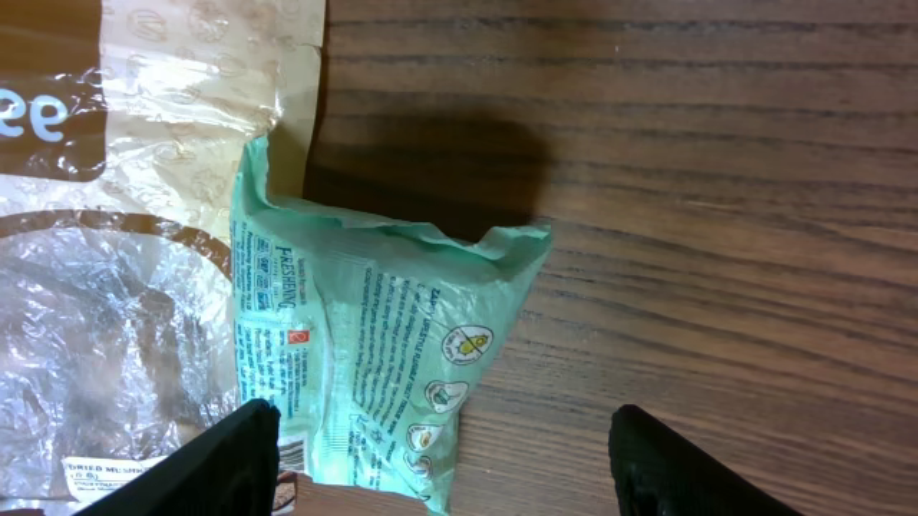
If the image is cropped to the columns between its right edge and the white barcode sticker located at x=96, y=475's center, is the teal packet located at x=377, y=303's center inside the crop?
Yes
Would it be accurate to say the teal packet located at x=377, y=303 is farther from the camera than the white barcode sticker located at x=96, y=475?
No
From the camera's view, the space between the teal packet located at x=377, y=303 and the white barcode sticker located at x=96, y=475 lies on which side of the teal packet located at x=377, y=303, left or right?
Left
